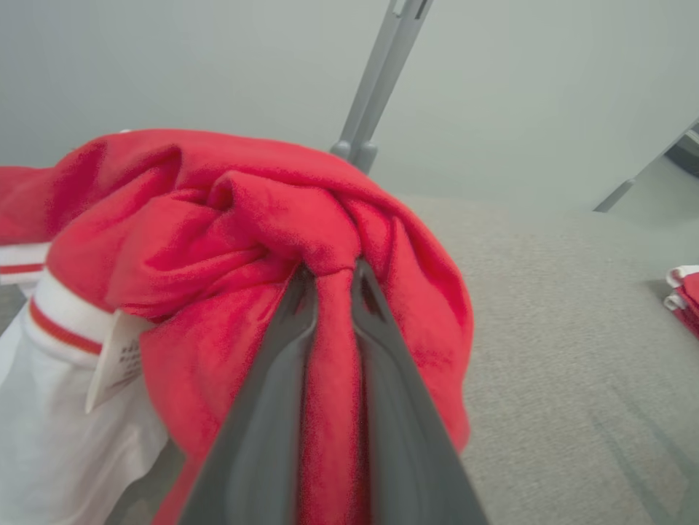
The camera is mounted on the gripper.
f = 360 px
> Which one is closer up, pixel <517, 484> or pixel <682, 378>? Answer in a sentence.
It looks like pixel <517, 484> is nearer.
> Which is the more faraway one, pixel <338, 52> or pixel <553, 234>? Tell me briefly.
Looks like pixel <338, 52>.
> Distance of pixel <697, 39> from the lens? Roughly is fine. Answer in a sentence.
Pixel <697, 39> sits about 71 cm away.
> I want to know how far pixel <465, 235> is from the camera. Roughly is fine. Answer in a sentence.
Pixel <465, 235> sits about 35 cm away.
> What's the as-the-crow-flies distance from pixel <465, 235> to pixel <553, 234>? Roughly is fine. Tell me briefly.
Just about 16 cm.
